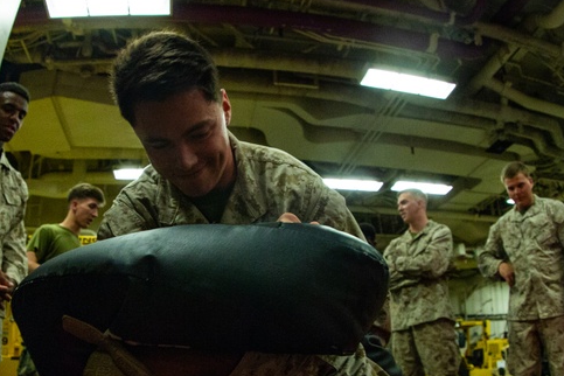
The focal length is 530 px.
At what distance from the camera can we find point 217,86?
4.30 ft

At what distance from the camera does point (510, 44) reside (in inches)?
290

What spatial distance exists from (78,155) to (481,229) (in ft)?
30.5

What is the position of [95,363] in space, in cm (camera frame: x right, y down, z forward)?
(-33, 31, 88)

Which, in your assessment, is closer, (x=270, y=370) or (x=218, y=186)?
(x=270, y=370)

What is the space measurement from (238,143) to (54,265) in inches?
26.0

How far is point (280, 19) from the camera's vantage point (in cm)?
636

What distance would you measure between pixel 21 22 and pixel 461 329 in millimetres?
9935

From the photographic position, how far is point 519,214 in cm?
397

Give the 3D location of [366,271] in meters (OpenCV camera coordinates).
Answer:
(0.14, 0.15, 0.92)

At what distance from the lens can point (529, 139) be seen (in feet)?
31.0

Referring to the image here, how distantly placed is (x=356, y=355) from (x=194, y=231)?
1.73 feet

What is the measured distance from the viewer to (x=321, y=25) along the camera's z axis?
6.51 m

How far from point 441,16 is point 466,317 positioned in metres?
11.0

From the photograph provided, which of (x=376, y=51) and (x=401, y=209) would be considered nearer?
(x=401, y=209)

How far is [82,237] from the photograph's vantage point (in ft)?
15.8

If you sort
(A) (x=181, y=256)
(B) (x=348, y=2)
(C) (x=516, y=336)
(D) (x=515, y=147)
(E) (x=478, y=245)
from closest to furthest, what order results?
1. (A) (x=181, y=256)
2. (C) (x=516, y=336)
3. (B) (x=348, y=2)
4. (D) (x=515, y=147)
5. (E) (x=478, y=245)

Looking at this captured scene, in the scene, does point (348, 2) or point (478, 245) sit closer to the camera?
point (348, 2)

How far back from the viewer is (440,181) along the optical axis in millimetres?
10620

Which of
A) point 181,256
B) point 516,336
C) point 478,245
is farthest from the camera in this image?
point 478,245

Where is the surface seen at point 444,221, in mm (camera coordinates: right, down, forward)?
(3640, 853, 12774)

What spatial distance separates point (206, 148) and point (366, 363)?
0.61m

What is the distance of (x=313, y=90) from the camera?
7.70 meters
